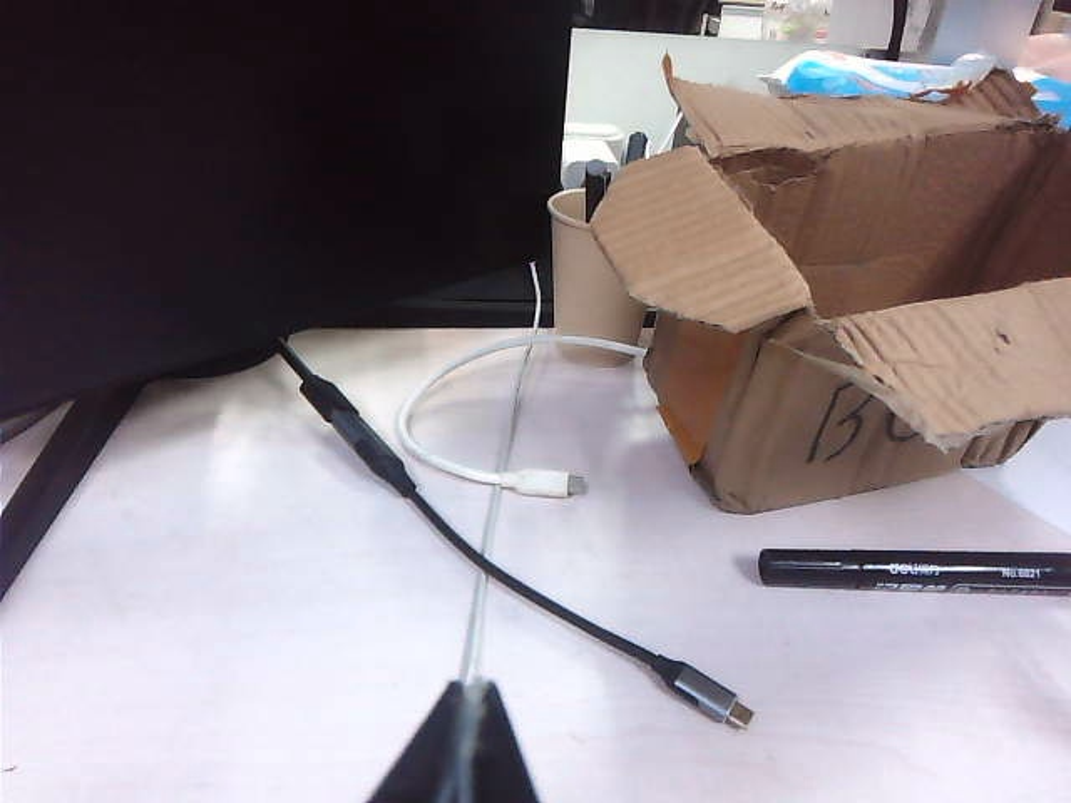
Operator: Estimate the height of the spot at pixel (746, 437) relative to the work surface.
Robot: 49 mm
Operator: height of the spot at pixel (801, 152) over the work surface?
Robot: 152 mm
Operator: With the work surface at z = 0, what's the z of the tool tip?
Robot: 147 mm
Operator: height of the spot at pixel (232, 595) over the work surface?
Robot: 0 mm
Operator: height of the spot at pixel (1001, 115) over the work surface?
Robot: 165 mm
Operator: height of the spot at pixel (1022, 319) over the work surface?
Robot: 122 mm
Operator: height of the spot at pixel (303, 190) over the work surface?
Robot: 123 mm
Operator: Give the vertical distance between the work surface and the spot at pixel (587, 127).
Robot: 95 mm
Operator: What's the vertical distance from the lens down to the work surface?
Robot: 230 mm
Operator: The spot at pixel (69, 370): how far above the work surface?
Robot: 62 mm
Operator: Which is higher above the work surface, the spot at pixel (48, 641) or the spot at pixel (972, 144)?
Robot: the spot at pixel (972, 144)
